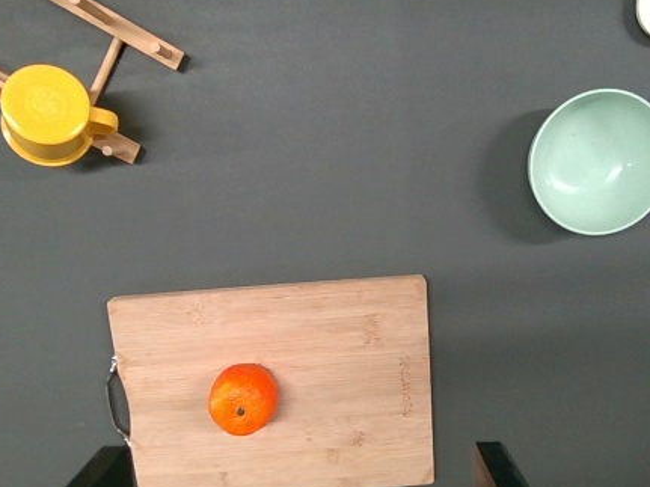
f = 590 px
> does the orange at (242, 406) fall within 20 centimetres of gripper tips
Nope
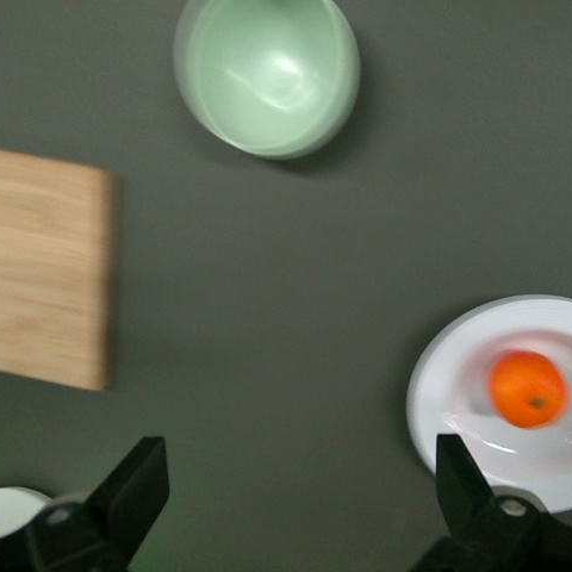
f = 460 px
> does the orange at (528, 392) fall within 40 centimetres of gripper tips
Yep
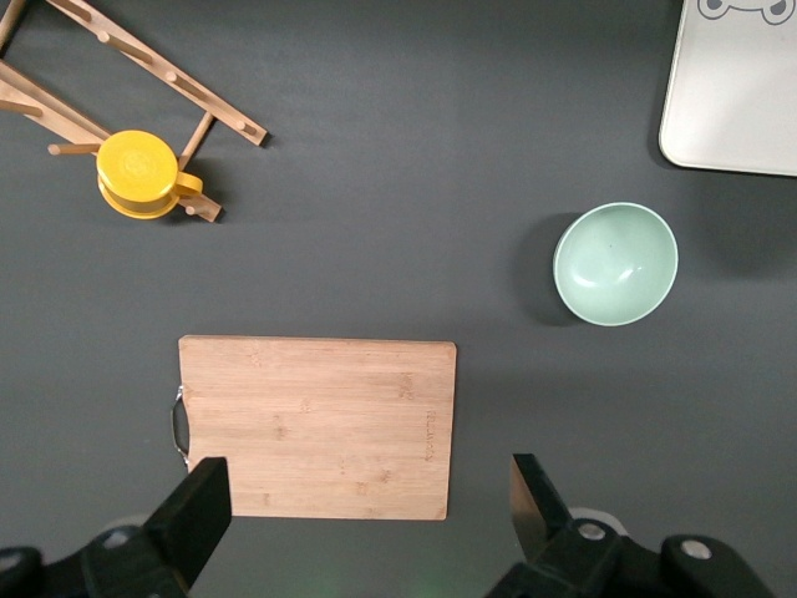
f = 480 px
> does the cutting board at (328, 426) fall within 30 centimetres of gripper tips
Nope
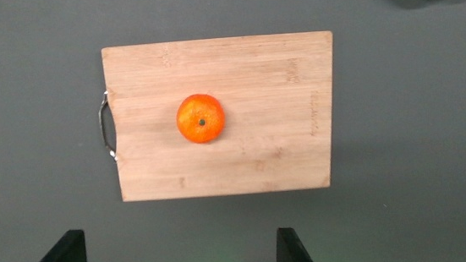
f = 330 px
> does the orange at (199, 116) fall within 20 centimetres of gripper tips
Nope
